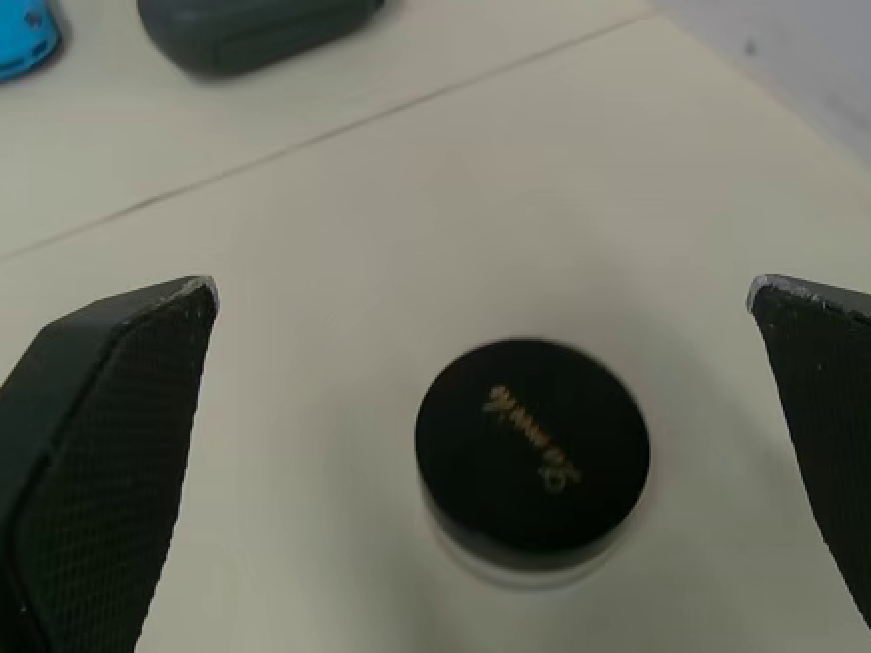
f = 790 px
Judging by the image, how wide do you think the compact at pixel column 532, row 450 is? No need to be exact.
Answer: Best guess: 5 centimeters.
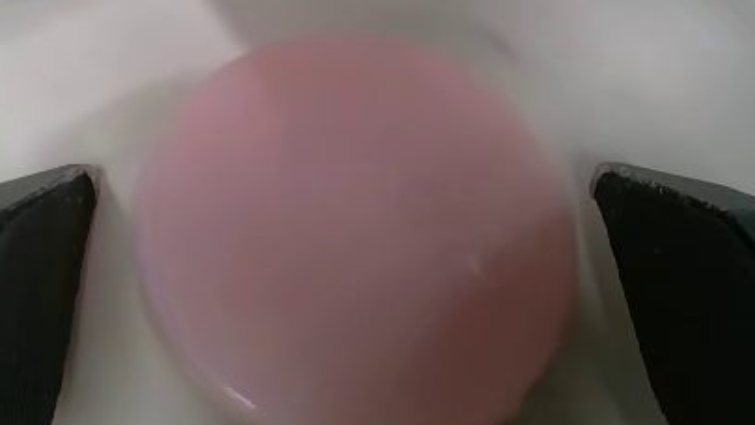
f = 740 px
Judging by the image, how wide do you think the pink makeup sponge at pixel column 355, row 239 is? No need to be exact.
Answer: Best guess: 5 centimeters.
